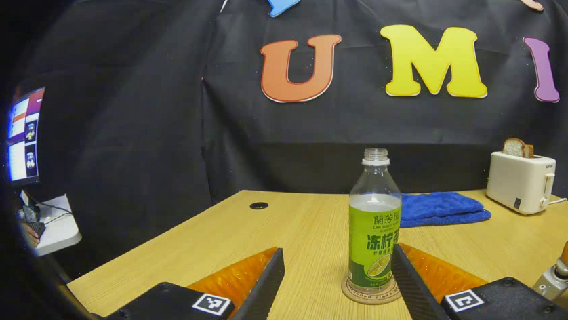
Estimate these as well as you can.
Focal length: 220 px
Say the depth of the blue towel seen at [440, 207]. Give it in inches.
14.9 in
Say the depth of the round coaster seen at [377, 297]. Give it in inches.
7.5 in
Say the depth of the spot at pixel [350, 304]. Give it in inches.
7.6 in
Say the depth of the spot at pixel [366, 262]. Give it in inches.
7.8 in
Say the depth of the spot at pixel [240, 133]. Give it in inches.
29.2 in
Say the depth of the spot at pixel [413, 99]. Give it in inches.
20.3 in
